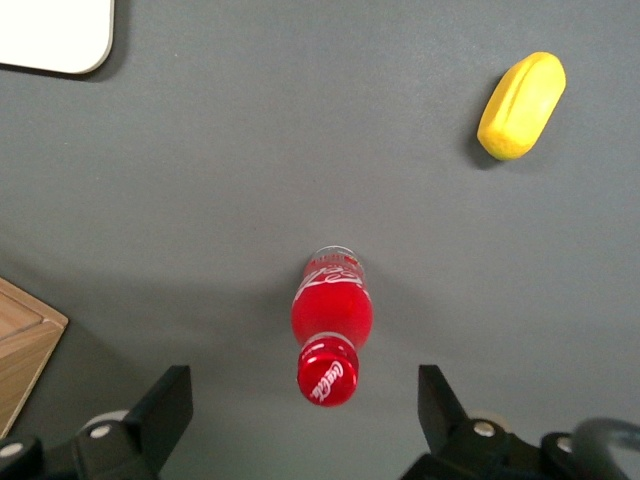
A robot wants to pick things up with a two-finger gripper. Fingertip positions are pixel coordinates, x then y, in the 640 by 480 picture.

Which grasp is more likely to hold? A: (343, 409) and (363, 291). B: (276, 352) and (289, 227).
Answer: A

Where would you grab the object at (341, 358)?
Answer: [[280, 346], [377, 350]]

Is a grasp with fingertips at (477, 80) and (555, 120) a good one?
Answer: Yes

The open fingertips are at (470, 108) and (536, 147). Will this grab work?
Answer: Yes

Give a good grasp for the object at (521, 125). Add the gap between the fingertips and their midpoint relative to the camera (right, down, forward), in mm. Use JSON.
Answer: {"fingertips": [[476, 92], [546, 129]], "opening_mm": 65, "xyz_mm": [150, -104, 306]}

